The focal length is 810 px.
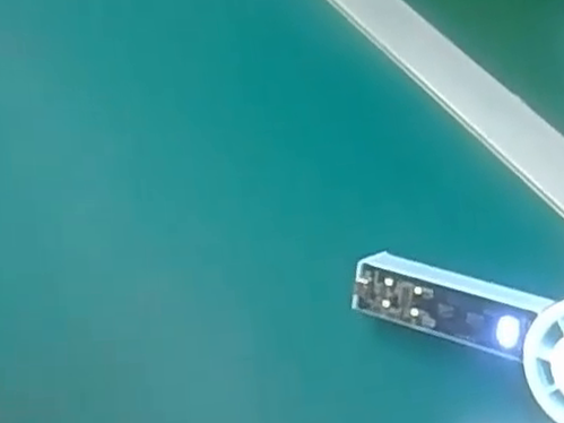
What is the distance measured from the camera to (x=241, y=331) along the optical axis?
104.1 centimetres

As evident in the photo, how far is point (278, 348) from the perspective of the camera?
3.333 ft

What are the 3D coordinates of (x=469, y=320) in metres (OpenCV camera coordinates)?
(0.090, 0.051, 0.378)

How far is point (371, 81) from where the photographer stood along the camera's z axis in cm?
76.6

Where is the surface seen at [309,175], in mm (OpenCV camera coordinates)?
(36, -41, 904)

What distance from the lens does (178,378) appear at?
43.42 inches

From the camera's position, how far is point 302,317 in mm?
978

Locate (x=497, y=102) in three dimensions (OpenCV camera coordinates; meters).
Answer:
(0.151, -0.075, 0.540)

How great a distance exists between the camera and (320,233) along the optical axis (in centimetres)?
93.3

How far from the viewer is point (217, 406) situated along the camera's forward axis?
3.590 ft

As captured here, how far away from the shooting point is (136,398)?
112.7cm

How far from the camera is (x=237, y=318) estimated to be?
1.05 metres
